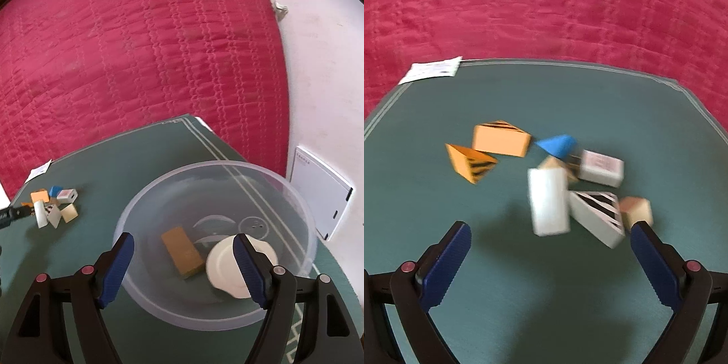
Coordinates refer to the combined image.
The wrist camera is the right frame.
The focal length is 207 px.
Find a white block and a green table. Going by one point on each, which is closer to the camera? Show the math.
White block: at (549, 200), depth ≈ 17.7 cm
Green table: at (517, 280), depth ≈ 14.5 cm
Compare the depths: 14.5 < 17.7
Closer: green table
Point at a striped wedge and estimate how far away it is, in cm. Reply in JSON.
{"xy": [597, 213], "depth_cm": 16.4}
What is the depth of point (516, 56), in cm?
49.3
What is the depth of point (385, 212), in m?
0.16
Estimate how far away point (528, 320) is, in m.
0.12
